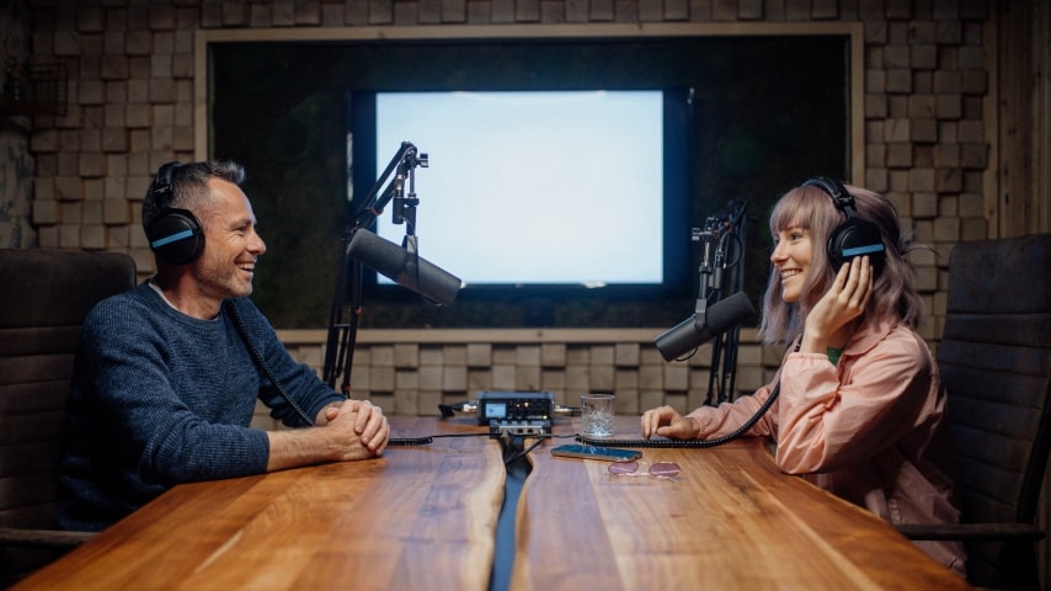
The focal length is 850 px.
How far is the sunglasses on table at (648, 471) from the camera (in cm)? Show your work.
Edge pixels: (608, 467), (680, 469)
Actual size across the view ≈ 13.0 cm
Size in pixels = sqrt((680 - 608)^2 + (469 - 467)^2) = 72 px
Depth = focal length * actual size / size in pixels = 850 * 13.0 / 72 = 153.5 cm
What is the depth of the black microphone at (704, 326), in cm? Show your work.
Edge pixels: (658, 352), (749, 298)
Actual size across the view ≈ 23.1 cm
Size in pixels = sqrt((749 - 658)^2 + (352 - 298)^2) = 106 px
Depth = focal length * actual size / size in pixels = 850 * 23.1 / 106 = 185.2 cm
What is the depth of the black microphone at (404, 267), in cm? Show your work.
Edge pixels: (351, 239), (457, 296)
Actual size across the view ≈ 25.6 cm
Size in pixels = sqrt((457 - 351)^2 + (296 - 239)^2) = 120 px
Depth = focal length * actual size / size in pixels = 850 * 25.6 / 120 = 181.3 cm
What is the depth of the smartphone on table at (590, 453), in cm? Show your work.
Edge pixels: (551, 449), (642, 456)
Actual size across the view ≈ 18.2 cm
Size in pixels = sqrt((642 - 551)^2 + (456 - 449)^2) = 91 px
Depth = focal length * actual size / size in pixels = 850 * 18.2 / 91 = 170.0 cm
